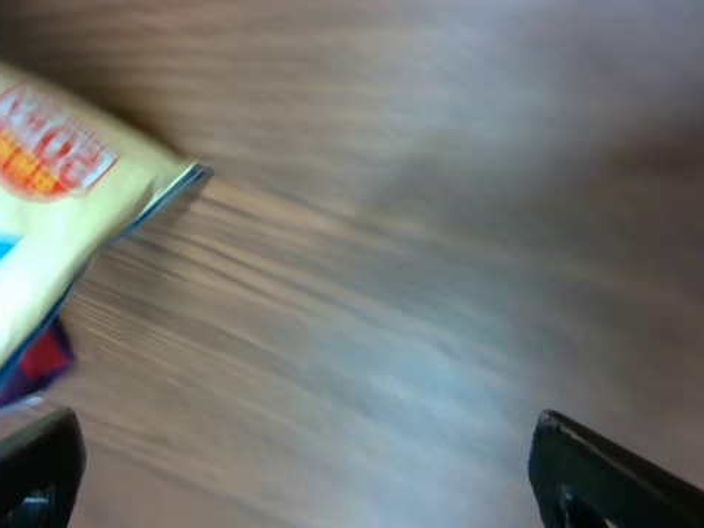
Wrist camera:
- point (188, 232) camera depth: 202 mm
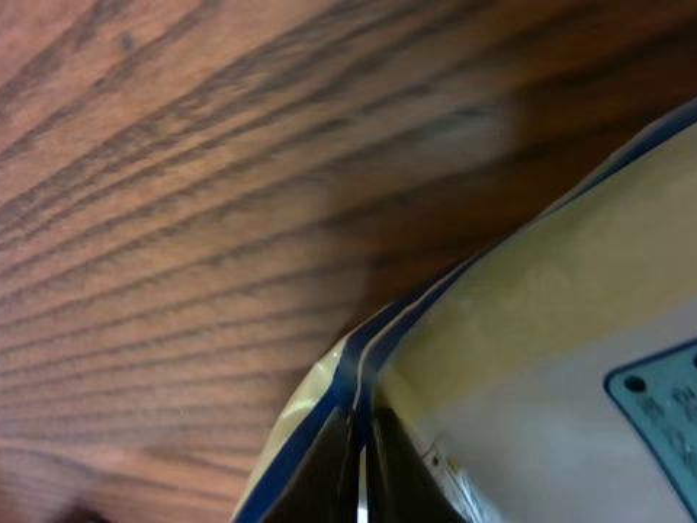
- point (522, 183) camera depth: 73 mm
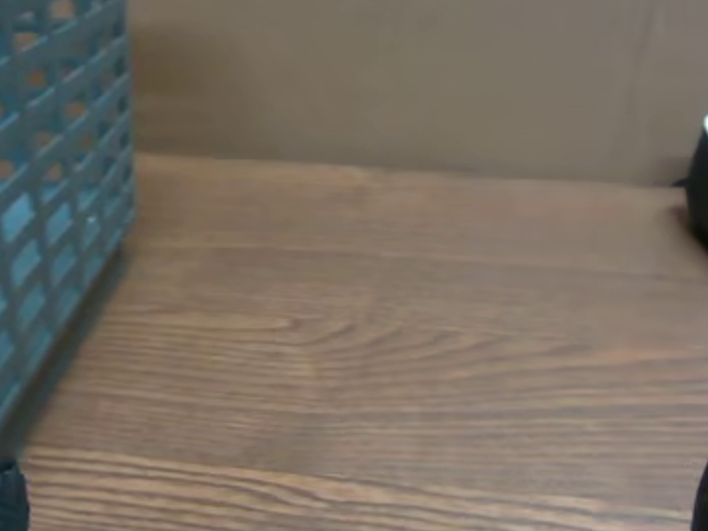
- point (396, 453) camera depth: 314 mm
